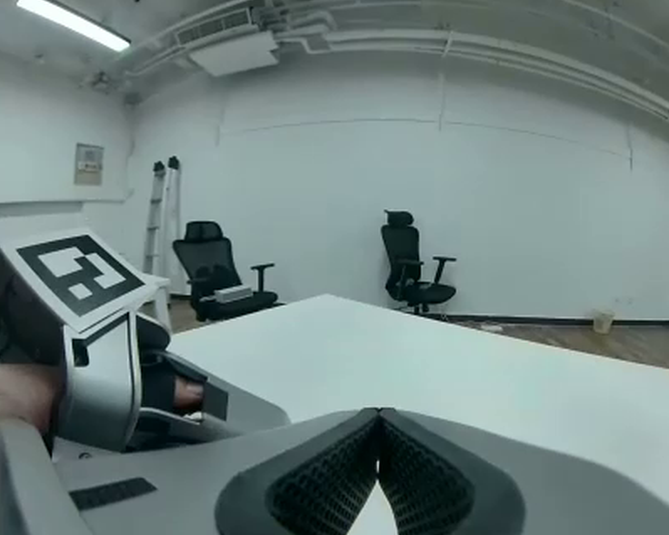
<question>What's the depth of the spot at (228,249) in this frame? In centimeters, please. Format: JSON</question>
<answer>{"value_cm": 218.0}</answer>
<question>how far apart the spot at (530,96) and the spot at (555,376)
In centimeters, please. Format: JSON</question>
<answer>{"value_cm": 304.6}</answer>
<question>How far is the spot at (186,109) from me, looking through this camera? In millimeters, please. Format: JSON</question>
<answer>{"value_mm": 2906}</answer>
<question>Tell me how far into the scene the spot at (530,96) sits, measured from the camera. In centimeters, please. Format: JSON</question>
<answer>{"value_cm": 189.8}</answer>
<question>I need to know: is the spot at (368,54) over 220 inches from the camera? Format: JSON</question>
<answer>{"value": false}</answer>
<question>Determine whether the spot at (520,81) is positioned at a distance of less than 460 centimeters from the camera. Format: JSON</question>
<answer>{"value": true}</answer>
